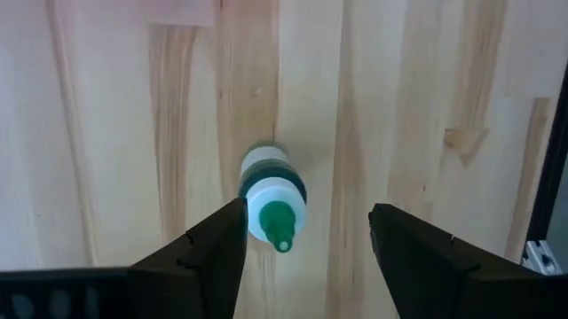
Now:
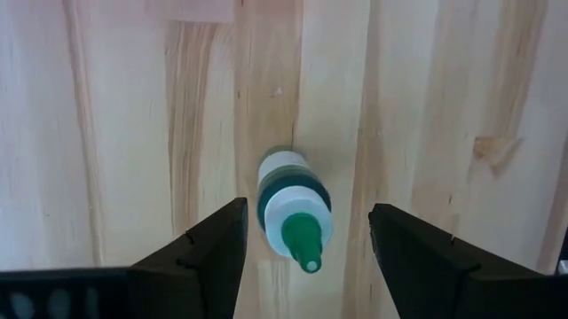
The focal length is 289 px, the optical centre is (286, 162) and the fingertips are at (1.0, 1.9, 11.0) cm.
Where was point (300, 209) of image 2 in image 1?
[276, 197]
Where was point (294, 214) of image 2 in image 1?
[270, 202]
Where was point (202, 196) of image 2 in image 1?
[189, 192]
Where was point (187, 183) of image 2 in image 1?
[174, 181]
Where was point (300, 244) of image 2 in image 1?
[275, 227]
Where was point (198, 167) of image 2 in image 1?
[184, 164]
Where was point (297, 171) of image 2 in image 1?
[276, 164]
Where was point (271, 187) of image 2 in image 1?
[250, 178]
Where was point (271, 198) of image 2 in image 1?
[250, 188]
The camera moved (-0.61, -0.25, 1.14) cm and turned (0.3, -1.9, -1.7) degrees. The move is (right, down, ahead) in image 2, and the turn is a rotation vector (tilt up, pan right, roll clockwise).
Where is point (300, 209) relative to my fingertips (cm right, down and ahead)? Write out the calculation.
Same point in image 1: (276, 197)
Lens distortion: small
Corrected for the turn = (276, 197) rotated by (-0.3, 1.9, 1.7) degrees = (285, 198)
Disparity in x = 285 - 300 = -15 px
Pixels from centre = 285 - 286 = -1 px
Depth = (focal length * move right - pixels from centre * move ahead) / disparity = (289 * (-0.61) - (-1) * 1.14) / (-15) = (-176.29 - (-1.14)) / (-15) = -175.15 / (-15) = 11.7 cm
Right of the camera = (x - centre x) * depth / focal length = (300 - 286) * 11.7 / 289 = 0.6 cm
Down from the camera = (y - centre y) * depth / focal length = (209 - 162) * 11.7 / 289 = 1.9 cm
From the fingertips = (right, down, depth) - fingertips = (0.6, 1.9, 11.7) - (1.0, 1.9, 11.0) = (-0.4, 0.0, 0.7) cm
Between the fingers? maybe
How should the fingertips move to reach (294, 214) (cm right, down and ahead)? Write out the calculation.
Same point in image 1: (270, 202)
Lens distortion: small
Corrected for the turn = (270, 202) rotated by (-0.3, 1.9, 1.7) degrees = (278, 203)
Disparity in x = 278 - 294 = -16 px
Pixels from centre = 278 - 286 = -8 px
Depth = (focal length * move right - pixels from centre * move ahead) / disparity = (289 * (-0.61) - (-8) * 1.14) / (-16) = (-176.29 - (-9.12)) / (-16) = -167.17 / (-16) = 10.4 cm
Right of the camera = (x - centre x) * depth / focal length = (294 - 286) * 10.4 / 289 = 0.3 cm
Down from the camera = (y - centre y) * depth / focal length = (214 - 162) * 10.4 / 289 = 1.9 cm
From the fingertips = (right, down, depth) - fingertips = (0.3, 1.9, 10.4) - (1.0, 1.9, 11.0) = (-0.7, 0.0, -0.6) cm
Between the fingers? yes
